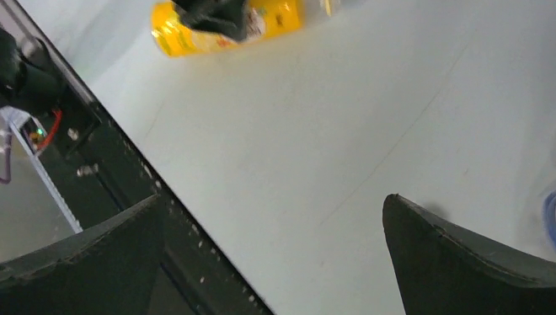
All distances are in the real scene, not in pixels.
Q1. What's the straight distance from the spot at (x=69, y=50) over to the spot at (x=57, y=234)?
A1. 275 mm

Q2. Where along the depth axis is the spot at (x=69, y=50), counting from the camera?
A2. 546 mm

Q3. I'm trying to tell which is farther from the camera, the spot at (x=57, y=234) or the spot at (x=501, y=253).
A3. The spot at (x=57, y=234)

